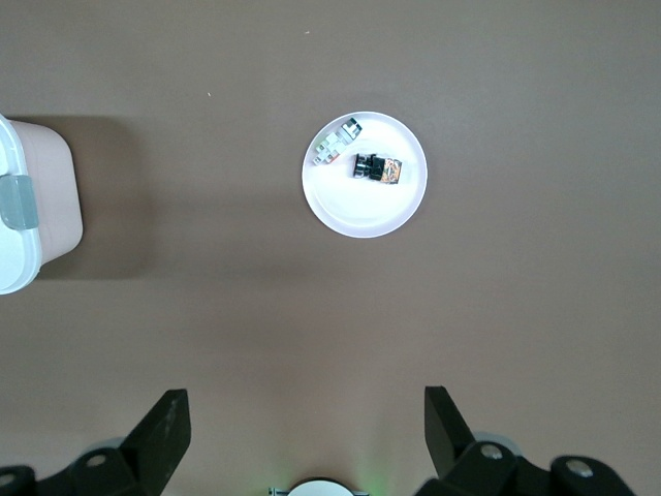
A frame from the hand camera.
<question>Tell me how far into the scene the switch at (374,168) sits, measured from the camera.</question>
<answer>~22.9 inches.</answer>
<question>Camera distance of point (406,26)?</question>
<answer>~21.9 inches.</answer>
<question>depth check: point (59,481) vs point (411,91), which is farther</question>
<answer>Point (411,91).</answer>
<question>If I drew a straight line from point (59,481) to the switch at (374,168), how long would it be?</question>
<answer>~20.8 inches.</answer>
<question>At what distance from the camera does point (483,94) appear?</question>
<answer>~22.6 inches.</answer>
